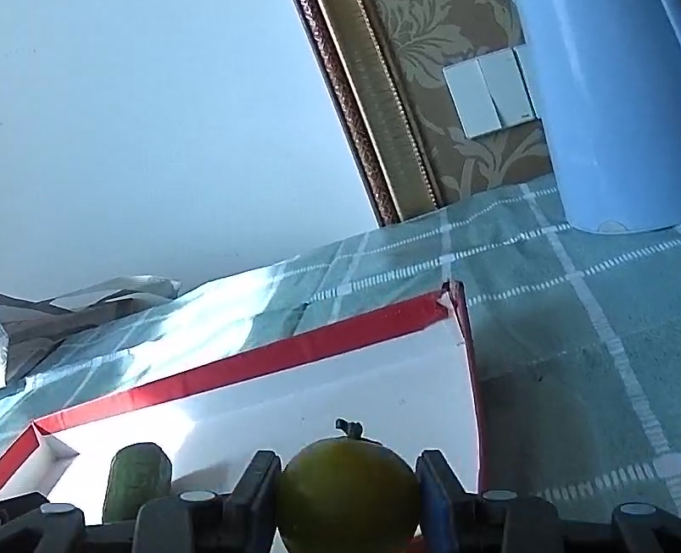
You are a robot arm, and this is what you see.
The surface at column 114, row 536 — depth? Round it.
0.09 m
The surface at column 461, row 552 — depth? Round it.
0.09 m
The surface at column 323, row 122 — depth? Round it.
0.77 m
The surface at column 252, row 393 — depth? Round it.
0.38 m
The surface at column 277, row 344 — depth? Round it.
0.38 m
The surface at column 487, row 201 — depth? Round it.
0.63 m
